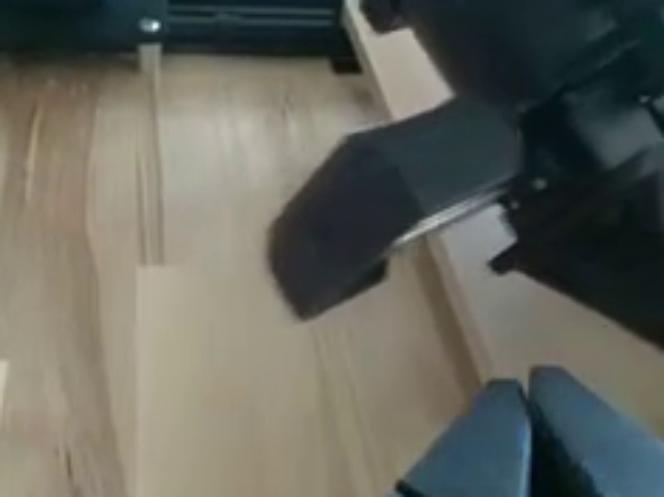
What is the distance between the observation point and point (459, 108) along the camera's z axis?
17.0 cm

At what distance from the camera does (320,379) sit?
348mm

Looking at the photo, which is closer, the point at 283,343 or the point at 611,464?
the point at 611,464

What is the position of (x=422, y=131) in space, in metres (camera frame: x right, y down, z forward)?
(0.017, -0.021, 0.163)

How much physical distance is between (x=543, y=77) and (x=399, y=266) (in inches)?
8.22

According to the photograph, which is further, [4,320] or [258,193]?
[258,193]

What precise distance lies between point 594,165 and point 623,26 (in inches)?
1.23

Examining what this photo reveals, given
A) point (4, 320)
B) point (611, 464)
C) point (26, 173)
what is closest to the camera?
point (611, 464)

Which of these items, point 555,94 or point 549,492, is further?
point 555,94

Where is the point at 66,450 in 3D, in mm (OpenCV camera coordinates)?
(-86, 67, 316)

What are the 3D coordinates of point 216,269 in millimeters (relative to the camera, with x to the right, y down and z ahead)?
(-46, 9, 389)

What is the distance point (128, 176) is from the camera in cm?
43.2

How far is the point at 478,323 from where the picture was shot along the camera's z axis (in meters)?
0.317

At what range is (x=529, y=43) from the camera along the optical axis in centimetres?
19.9

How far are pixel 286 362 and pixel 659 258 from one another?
179 millimetres

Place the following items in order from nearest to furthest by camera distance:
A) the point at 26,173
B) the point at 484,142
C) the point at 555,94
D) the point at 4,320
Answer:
the point at 484,142, the point at 555,94, the point at 4,320, the point at 26,173

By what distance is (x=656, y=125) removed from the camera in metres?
0.202

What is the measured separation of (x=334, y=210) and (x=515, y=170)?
0.113ft

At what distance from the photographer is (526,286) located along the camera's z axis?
332mm

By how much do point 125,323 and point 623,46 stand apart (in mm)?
230

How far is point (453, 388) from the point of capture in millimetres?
350

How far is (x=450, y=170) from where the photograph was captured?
0.531 ft

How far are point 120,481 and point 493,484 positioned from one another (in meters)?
0.256
